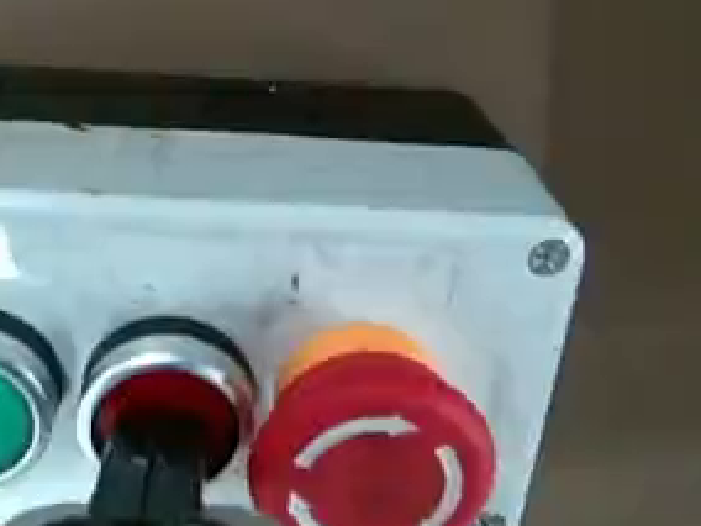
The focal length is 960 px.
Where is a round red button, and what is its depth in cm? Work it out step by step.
Position in the image: (371, 453)
Opposite edges: (253, 447), (495, 458)
Apparent size = √((495 - 253)² + (458 - 447)²) = 242 px
Actual size ≈ 3.7 cm
Distance from the camera = focal length × actual size / apparent size = 960 × 3.7 / 242 = 14.7 cm
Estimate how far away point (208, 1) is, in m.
0.208
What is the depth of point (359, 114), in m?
0.197
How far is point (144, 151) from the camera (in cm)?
17.2
